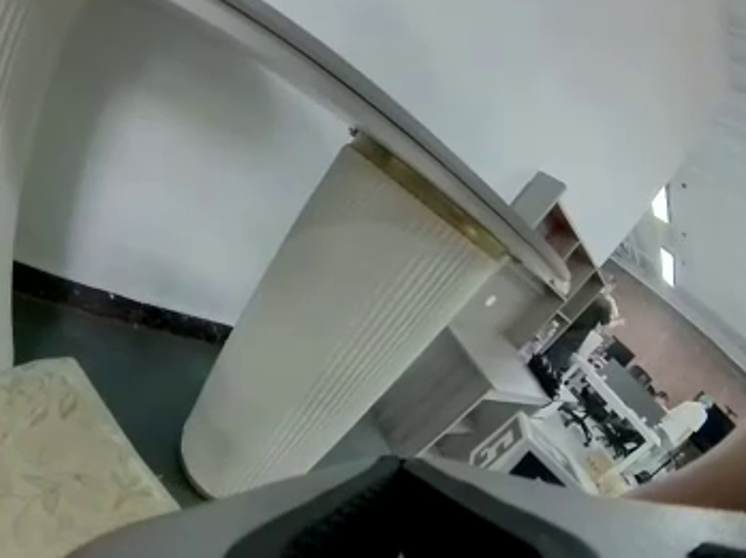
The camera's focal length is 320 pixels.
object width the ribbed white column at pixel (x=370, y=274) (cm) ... 24.0
